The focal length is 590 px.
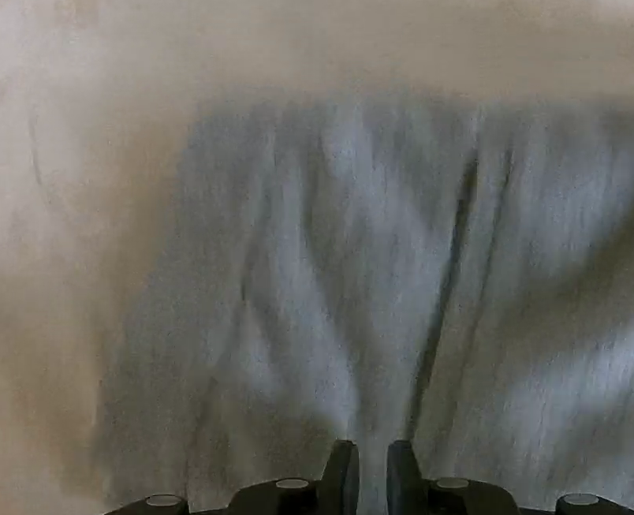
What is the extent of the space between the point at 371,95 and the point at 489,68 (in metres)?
0.05

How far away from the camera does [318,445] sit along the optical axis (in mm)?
144

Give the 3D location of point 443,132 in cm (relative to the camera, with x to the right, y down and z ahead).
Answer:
(3.8, -3.9, 17.6)

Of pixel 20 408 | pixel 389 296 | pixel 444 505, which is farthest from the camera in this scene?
pixel 20 408

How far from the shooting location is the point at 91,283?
0.21 meters

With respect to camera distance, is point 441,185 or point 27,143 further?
point 27,143

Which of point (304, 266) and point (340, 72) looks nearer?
point (304, 266)

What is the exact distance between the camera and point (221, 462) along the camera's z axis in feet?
0.47

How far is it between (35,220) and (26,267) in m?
0.02

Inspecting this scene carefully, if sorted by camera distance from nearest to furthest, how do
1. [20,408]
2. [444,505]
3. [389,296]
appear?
[444,505], [389,296], [20,408]

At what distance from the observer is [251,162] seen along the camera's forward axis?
0.18 m

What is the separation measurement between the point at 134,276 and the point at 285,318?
7.7 centimetres

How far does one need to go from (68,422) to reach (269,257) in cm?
9.6

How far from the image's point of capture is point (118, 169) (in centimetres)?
23.1

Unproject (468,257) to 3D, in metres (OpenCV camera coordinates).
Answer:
(0.041, 0.000, 0.158)

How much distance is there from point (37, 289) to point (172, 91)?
0.10 meters

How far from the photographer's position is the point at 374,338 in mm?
153

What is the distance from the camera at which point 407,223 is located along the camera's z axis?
0.17m

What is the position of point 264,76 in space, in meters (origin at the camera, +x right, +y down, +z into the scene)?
(-0.023, -0.077, 0.242)

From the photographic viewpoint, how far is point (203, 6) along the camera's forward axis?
0.27 metres

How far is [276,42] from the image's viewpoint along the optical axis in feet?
0.82

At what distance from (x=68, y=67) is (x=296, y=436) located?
221 mm

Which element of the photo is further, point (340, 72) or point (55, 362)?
point (340, 72)
